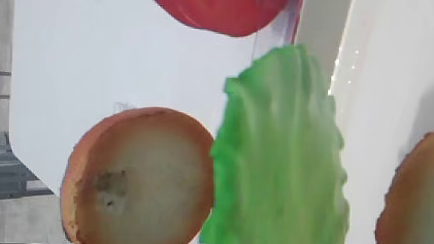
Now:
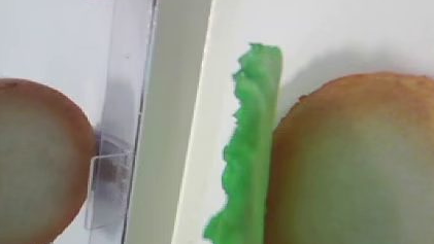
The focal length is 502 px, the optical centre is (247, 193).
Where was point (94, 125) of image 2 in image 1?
hidden
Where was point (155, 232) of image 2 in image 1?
out of view
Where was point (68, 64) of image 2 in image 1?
[196, 95]
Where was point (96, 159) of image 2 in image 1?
hidden
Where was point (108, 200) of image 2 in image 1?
hidden
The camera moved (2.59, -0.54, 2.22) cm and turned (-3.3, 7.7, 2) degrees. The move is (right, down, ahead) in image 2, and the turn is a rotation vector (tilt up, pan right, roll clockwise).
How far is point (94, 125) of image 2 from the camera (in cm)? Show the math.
In image 1: hidden, so can't triangulate
Depth ≈ 29.8 cm
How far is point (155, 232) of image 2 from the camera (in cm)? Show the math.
In image 1: out of view, so can't triangulate
Depth ≈ 25.6 cm
